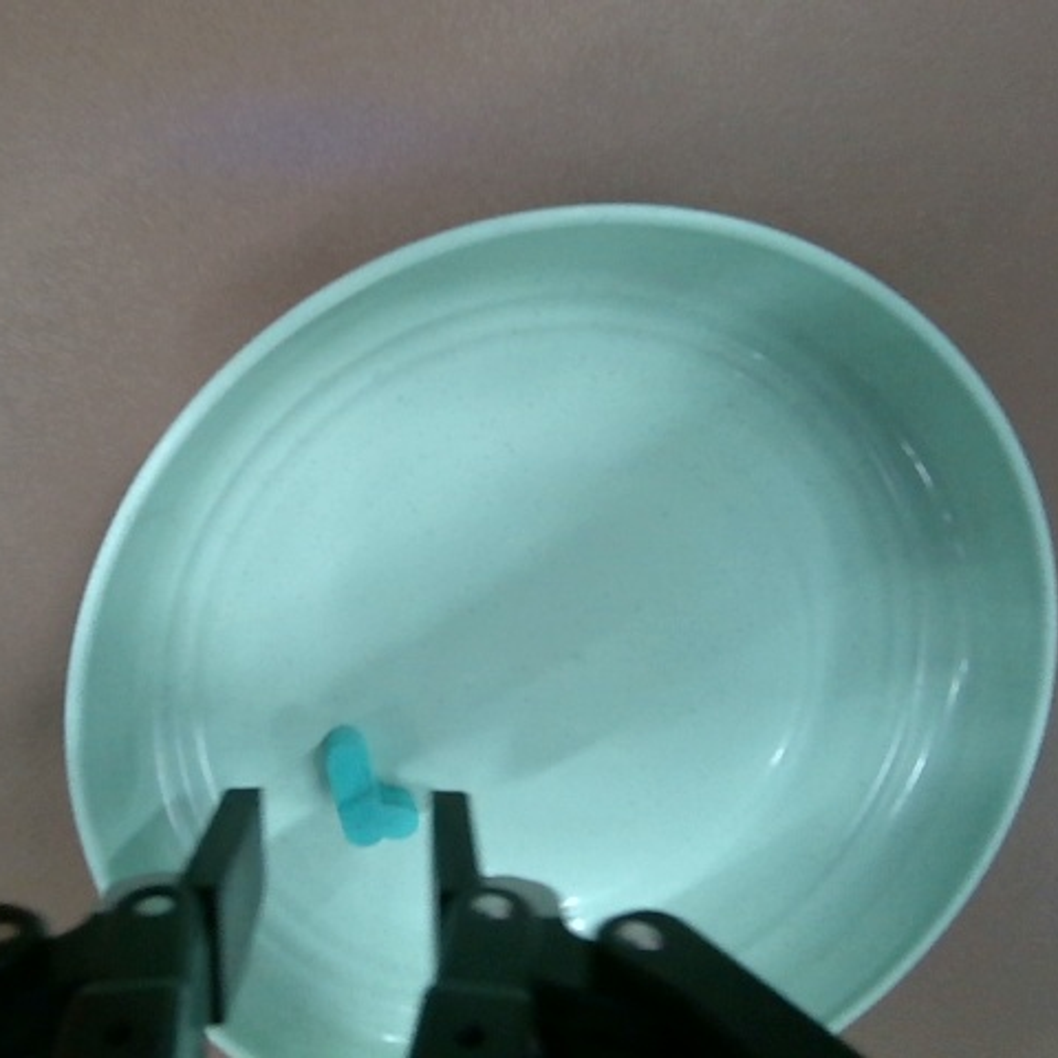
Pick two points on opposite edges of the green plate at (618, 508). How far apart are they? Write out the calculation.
Physical size ≈ 19.2 cm
Edge pixels: (73, 657), (1054, 594)
Apparent size = sqrt((1054 - 73)^2 + (657 - 594)^2) = 983 px
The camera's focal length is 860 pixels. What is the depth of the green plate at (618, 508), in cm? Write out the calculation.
Depth = focal length * physical size / apparent size = 860 * 19.2 / 983 = 16.8 cm
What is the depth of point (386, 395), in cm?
16.4
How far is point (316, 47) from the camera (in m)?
0.155
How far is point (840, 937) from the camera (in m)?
0.200
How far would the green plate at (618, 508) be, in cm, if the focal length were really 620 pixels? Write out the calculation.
Depth = focal length * physical size / apparent size = 620 * 19.2 / 983 = 12.1 cm
